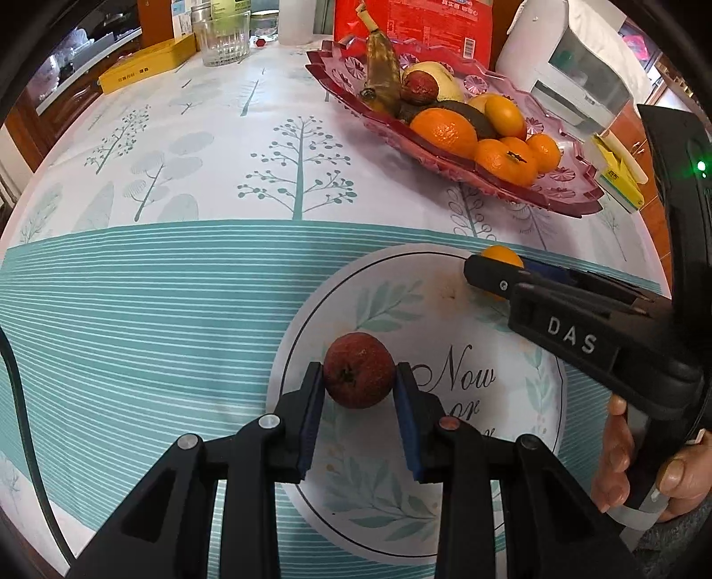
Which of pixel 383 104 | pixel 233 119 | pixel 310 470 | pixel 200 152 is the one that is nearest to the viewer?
pixel 310 470

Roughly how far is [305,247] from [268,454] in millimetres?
122

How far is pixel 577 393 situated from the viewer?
0.155 m

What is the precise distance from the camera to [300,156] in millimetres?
190

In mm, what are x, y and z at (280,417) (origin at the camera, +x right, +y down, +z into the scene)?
(-23, 35, 77)

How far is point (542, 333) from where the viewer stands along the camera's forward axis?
0.256ft

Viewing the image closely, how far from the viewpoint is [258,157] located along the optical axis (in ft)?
0.604

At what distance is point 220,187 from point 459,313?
0.611ft

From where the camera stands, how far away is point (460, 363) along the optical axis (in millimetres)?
151

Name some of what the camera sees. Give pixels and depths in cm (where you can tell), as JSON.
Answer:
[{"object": "dark red lychee", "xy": [358, 377], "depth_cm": 10.5}, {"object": "tablecloth", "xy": [133, 311], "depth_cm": 12.9}, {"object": "pink glass fruit dish", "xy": [525, 191]}, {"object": "small orange", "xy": [499, 256]}]

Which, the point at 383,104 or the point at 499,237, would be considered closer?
the point at 383,104

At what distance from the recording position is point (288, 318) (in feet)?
0.475

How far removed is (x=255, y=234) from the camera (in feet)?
0.524

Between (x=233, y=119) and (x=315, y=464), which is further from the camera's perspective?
(x=233, y=119)

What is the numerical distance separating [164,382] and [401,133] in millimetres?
179

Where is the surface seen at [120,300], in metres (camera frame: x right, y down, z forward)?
(-0.152, -0.001, 0.130)

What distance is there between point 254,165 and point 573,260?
0.300 meters

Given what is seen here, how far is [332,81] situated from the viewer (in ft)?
0.423
